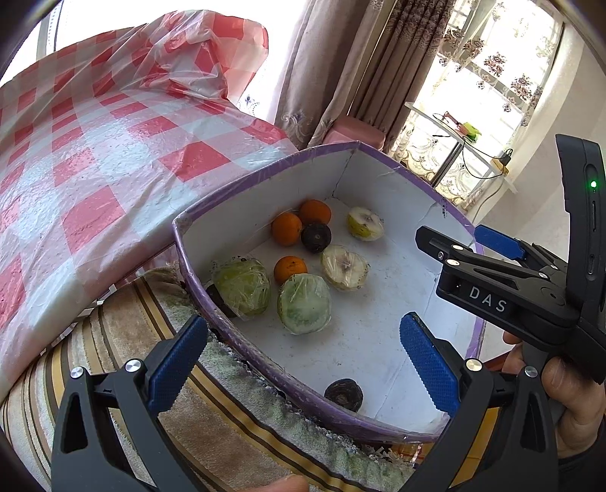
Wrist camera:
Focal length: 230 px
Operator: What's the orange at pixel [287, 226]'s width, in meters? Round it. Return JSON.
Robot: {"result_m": 0.04}
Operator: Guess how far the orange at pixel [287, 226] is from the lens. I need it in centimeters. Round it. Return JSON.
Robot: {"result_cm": 29}
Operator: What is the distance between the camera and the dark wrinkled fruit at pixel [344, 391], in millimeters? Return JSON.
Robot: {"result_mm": 188}
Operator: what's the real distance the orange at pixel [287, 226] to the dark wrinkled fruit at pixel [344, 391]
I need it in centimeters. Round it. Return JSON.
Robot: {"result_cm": 20}
